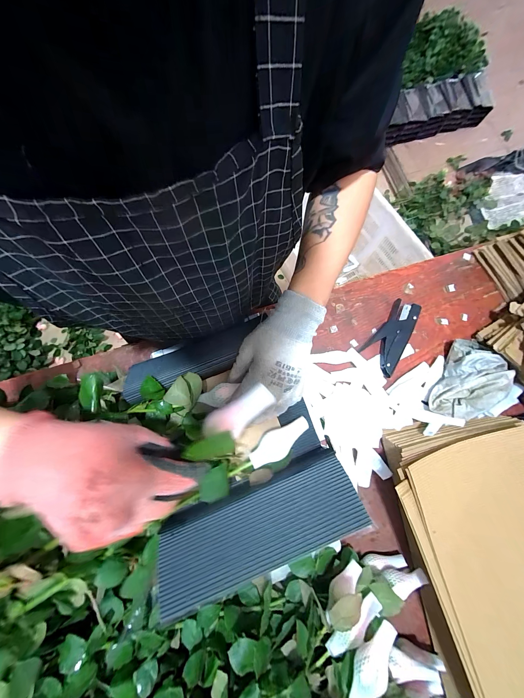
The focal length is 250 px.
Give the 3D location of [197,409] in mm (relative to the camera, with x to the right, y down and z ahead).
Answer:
(-81, 76, 312)

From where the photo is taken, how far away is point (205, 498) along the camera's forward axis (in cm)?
26.4

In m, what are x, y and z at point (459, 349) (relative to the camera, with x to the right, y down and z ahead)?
(0.364, 0.002, 0.455)

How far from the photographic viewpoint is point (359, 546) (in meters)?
0.42

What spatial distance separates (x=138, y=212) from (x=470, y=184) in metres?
2.16

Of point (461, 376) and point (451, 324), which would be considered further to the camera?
point (451, 324)

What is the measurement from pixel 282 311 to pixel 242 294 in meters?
0.05

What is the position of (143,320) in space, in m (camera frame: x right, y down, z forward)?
(-0.130, -0.032, 0.273)

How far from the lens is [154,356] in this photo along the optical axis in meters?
0.47

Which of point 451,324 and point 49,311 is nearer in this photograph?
point 49,311

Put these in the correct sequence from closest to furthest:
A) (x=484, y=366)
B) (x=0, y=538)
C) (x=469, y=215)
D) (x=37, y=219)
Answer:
1. (x=37, y=219)
2. (x=0, y=538)
3. (x=484, y=366)
4. (x=469, y=215)

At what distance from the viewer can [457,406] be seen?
43.3 centimetres

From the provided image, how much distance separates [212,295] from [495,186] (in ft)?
7.67

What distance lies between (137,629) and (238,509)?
0.28 metres

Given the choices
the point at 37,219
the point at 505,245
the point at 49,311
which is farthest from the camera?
the point at 505,245

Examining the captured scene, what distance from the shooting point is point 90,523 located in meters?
0.17

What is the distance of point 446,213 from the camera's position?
1.50 m

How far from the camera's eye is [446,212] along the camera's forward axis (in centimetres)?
150.8

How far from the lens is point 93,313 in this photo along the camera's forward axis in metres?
0.25

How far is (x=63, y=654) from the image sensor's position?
31.5 cm

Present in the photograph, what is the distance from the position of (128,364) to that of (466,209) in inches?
80.25

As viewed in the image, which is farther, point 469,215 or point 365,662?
point 469,215

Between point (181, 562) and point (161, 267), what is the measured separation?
0.940 feet
